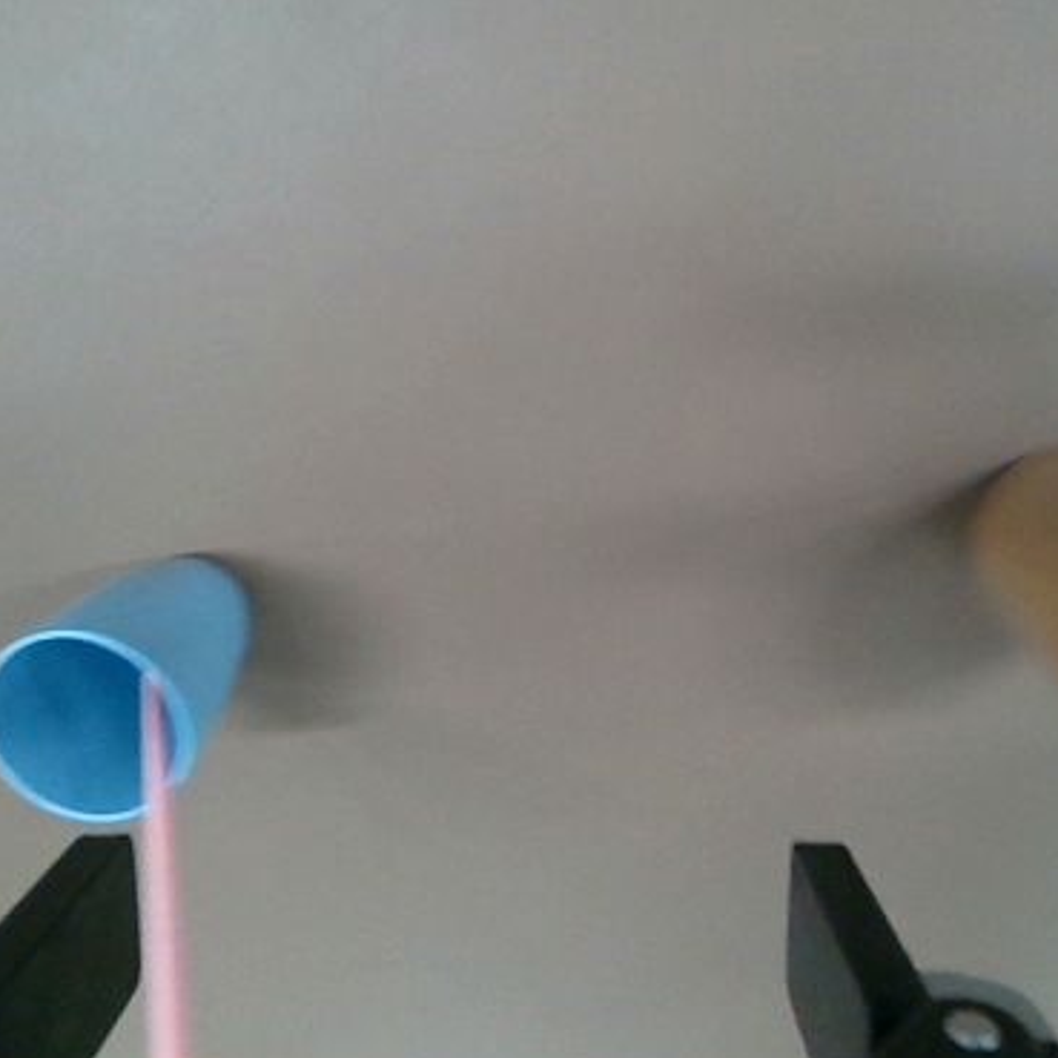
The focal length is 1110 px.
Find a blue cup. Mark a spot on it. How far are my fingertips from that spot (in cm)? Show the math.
Where the fingertips would meet: at (475, 864), depth ≈ 16.4 cm
Blue cup: at (61, 692), depth ≈ 43.5 cm
Ahead = object depth - fingertip depth = 43.5 - 16.4 = 27.1 cm
Right of the fingertips ≈ -18.1 cm
Down from the fingertips ≈ 3.2 cm
Distance = √(ahead² + right² + down²) = √(27.1² + (-18.1)² + 3.2²) = 32.7 cm
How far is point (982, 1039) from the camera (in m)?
0.10
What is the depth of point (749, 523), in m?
0.46
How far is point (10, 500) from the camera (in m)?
0.48
